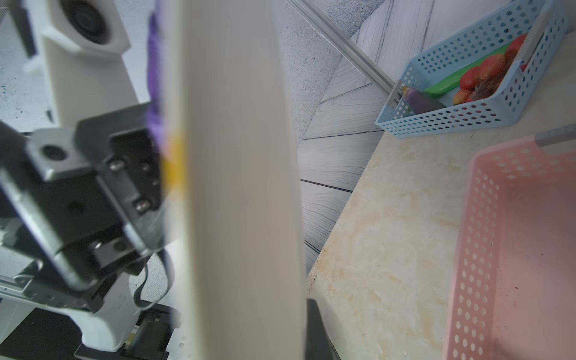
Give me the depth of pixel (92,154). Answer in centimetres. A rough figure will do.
10cm.
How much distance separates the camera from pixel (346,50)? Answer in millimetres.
611mm.
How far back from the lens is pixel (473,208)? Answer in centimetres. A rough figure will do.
28cm.
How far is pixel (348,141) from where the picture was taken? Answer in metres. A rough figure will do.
0.69m.
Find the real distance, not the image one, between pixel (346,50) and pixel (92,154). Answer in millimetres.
695mm.
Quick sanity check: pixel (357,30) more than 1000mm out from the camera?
No.
